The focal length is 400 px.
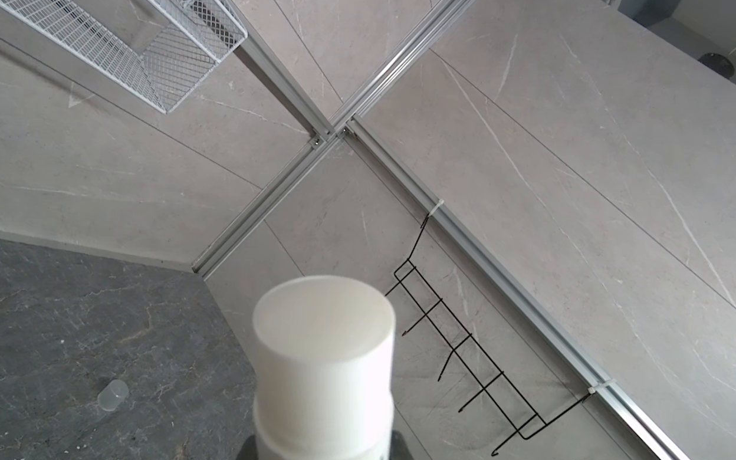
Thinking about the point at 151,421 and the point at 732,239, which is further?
the point at 732,239

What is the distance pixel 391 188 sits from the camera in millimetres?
835

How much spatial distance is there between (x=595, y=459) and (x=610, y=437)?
3.8cm

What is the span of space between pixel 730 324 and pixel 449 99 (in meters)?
0.57

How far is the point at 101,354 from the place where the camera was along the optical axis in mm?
495

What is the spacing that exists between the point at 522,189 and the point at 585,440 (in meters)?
0.40

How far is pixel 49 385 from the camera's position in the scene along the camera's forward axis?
0.41 m

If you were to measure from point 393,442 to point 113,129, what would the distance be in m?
0.60

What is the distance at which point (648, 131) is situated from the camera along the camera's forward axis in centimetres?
73.3

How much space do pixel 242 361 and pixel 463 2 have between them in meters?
0.83

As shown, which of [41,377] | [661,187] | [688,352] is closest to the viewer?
[41,377]

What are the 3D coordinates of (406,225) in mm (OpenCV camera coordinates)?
(71, -9, 812)

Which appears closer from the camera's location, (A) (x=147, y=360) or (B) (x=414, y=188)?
(A) (x=147, y=360)

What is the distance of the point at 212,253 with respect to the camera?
88.8cm

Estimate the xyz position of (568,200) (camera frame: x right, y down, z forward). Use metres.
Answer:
(0.348, -0.048, 0.746)

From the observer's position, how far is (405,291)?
0.79 m

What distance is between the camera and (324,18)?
0.67 m

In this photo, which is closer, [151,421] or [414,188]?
[151,421]

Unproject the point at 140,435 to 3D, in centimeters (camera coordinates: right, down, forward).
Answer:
(-28.6, 24.0, 46.2)

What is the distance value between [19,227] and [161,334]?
25.0cm

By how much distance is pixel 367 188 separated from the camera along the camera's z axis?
853 millimetres

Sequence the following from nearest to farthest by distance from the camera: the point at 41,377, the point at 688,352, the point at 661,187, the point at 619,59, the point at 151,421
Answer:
the point at 41,377 < the point at 151,421 < the point at 688,352 < the point at 661,187 < the point at 619,59

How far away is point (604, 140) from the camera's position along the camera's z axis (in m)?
0.75
